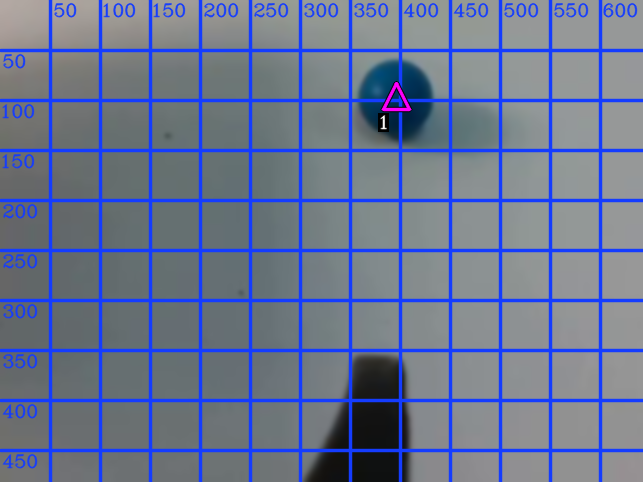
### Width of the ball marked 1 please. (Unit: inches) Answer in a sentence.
Side to side, the width of the ball marked 1 is about 1.7 inches.

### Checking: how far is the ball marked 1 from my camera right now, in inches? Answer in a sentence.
The ball marked 1 appears at a camera distance of 19.5 inches.

